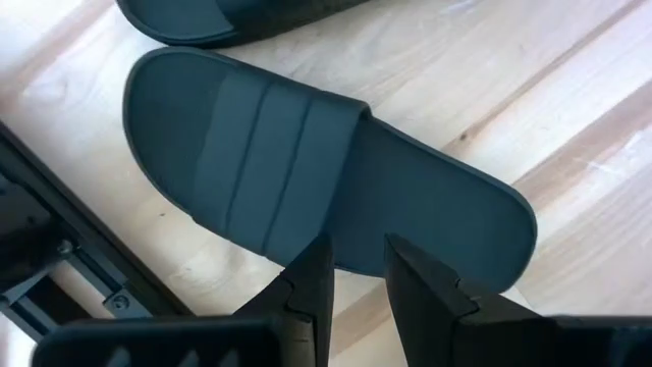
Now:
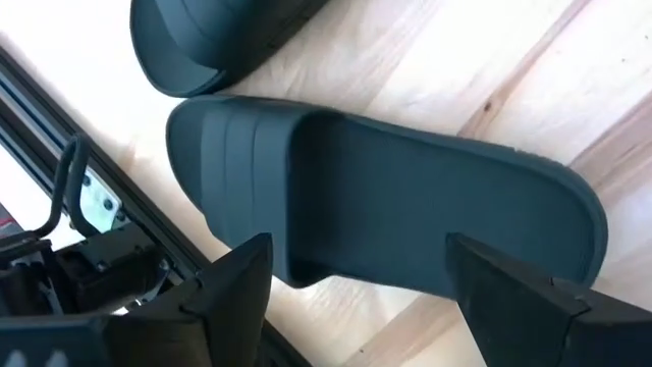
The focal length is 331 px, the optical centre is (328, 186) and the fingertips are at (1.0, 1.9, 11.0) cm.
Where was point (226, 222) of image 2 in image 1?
[229, 205]
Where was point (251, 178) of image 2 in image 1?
[289, 162]
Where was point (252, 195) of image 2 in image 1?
[285, 179]
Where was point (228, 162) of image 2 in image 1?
[258, 139]
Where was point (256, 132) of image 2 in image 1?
[307, 116]
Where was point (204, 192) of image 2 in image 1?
[201, 166]
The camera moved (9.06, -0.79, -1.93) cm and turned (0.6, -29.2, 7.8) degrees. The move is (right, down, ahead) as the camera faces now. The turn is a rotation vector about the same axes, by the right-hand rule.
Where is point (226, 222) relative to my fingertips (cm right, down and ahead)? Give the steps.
In image 1: (229, 205)
Lens distortion: small
Without the rotation = (229, 205) rotated by (-0.6, 29.2, -7.8) degrees = (405, 210)
Parallax in x = 405 - 226 = 179 px
Pixels from centre = 405 - 328 = 77 px
Depth = (focal length * move right - pixels from centre * move ahead) / parallax = (331 * 9.06 - 77 * (-1.93)) / 179 = (2998.86 - (-148.61)) / 179 = 3147.47 / 179 = 17.6 cm
Right of the camera = (x - centre x) * depth / focal length = (226 - 328) * 17.6 / 331 = -5.4 cm
Down from the camera = (y - centre y) * depth / focal length = (222 - 186) * 17.6 / 331 = 1.9 cm
Offset = (right, down, depth) - fingertips = (-5.4, 1.9, 17.6) - (1.0, 1.9, 11.0) = (-6.4, 0.0, 6.6) cm
Is that point where the fingertips would close? no
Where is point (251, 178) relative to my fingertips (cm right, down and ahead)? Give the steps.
In image 1: (289, 162)
Lens distortion: small
Without the rotation = (289, 162) rotated by (-0.6, 29.2, -7.8) degrees = (461, 158)
Parallax in x = 461 - 251 = 210 px
Pixels from centre = 461 - 328 = 133 px
Depth = (focal length * move right - pixels from centre * move ahead) / parallax = (331 * 9.06 - 133 * (-1.93)) / 210 = (2998.86 - (-256.69)) / 210 = 3255.55 / 210 = 15.5 cm
Right of the camera = (x - centre x) * depth / focal length = (251 - 328) * 15.5 / 331 = -3.6 cm
Down from the camera = (y - centre y) * depth / focal length = (178 - 186) * 15.5 / 331 = -0.4 cm
Offset = (right, down, depth) - fingertips = (-3.6, -0.4, 15.5) - (1.0, 1.9, 11.0) = (-4.6, -2.3, 4.5) cm
Is that point where the fingertips would close? no
